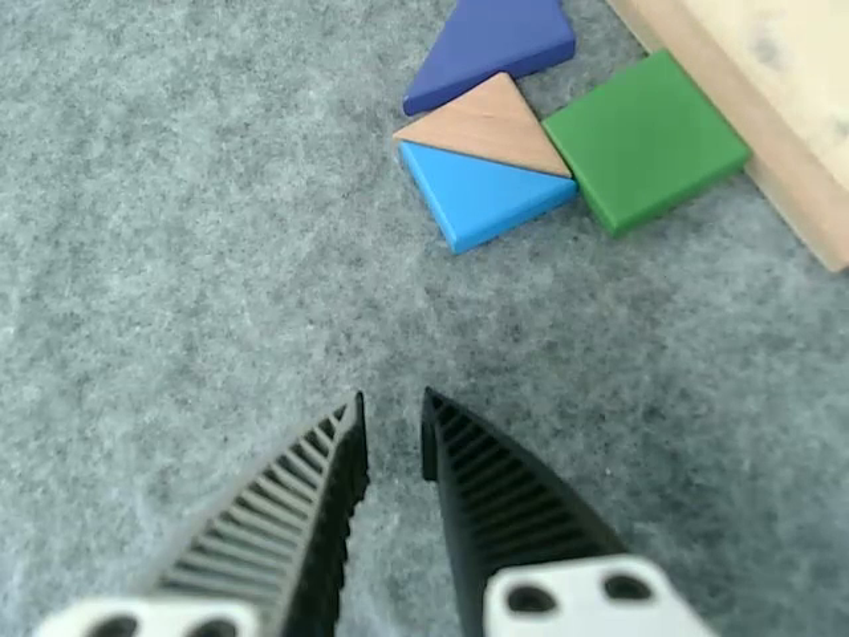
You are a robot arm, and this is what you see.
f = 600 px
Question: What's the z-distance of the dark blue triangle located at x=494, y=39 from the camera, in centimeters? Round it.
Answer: 16 cm

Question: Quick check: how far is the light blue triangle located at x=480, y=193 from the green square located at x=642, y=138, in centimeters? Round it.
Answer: 4 cm

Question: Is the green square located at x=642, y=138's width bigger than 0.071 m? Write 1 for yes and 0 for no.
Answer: 0

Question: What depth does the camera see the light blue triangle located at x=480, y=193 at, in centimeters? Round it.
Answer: 15 cm

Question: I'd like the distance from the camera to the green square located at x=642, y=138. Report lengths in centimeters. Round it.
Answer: 15 cm

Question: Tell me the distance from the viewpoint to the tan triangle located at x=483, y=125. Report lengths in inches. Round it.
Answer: 6 in

